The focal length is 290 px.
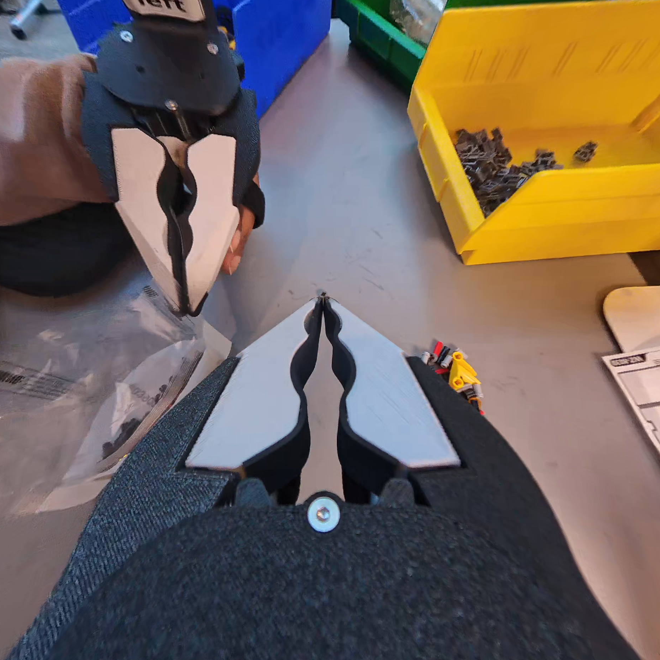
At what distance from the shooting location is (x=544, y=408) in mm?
210

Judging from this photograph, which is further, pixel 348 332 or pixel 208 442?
pixel 348 332

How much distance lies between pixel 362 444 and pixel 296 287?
20.0 cm

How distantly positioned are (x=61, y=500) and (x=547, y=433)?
10.90 inches

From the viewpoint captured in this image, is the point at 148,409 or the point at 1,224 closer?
the point at 148,409

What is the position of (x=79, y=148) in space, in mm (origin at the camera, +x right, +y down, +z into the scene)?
(-190, -137, 214)

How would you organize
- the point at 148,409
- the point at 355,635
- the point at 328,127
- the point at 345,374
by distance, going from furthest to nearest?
the point at 328,127, the point at 148,409, the point at 345,374, the point at 355,635

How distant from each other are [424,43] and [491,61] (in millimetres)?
160

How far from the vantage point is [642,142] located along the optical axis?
0.334 metres

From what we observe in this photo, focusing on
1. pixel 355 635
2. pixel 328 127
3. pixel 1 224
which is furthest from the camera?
pixel 328 127

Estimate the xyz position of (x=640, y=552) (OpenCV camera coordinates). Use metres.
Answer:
(0.187, 0.134, 0.175)

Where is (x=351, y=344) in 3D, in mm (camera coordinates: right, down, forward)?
(8, 5, 102)

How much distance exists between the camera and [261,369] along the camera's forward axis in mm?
90

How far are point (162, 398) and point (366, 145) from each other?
1.120 feet

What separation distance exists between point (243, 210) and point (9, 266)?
0.708 feet

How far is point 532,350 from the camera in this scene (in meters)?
0.229

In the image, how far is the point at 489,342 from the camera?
0.761ft

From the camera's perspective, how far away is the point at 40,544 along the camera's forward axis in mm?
173

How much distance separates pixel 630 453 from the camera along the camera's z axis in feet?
0.649

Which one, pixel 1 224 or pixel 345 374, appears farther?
pixel 1 224

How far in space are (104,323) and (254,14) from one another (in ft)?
1.056

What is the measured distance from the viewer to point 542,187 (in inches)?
6.86

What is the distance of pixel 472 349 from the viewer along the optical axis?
230 millimetres
